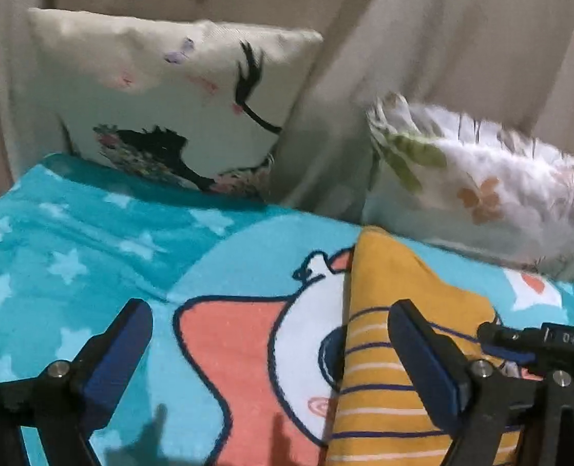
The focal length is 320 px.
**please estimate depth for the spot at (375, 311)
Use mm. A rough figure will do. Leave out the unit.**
299

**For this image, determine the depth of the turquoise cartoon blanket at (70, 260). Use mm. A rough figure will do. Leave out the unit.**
323

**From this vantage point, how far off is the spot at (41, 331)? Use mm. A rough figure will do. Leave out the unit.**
254

